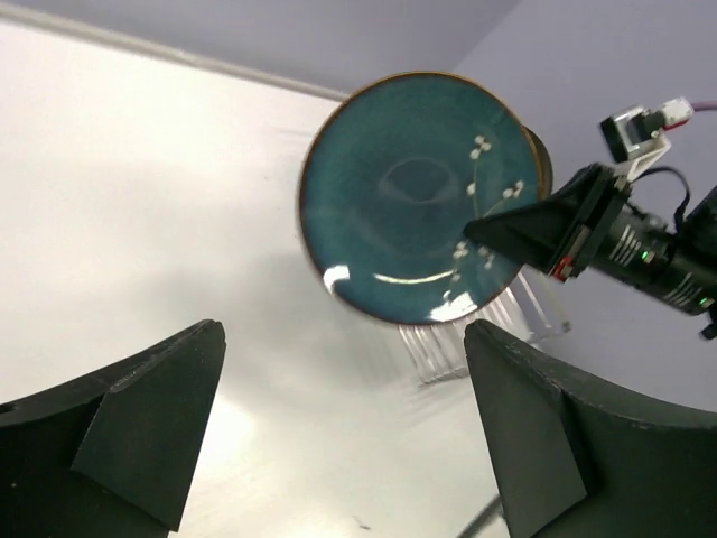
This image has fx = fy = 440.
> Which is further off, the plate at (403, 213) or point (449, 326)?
point (449, 326)
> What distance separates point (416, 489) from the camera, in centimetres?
49.0
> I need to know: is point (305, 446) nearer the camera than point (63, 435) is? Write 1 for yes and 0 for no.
0
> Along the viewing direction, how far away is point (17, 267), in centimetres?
35.3
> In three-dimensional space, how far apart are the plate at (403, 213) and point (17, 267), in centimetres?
32.8
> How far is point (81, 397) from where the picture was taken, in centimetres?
8.0
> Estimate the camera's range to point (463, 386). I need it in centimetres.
63.5
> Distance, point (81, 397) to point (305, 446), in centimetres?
38.2
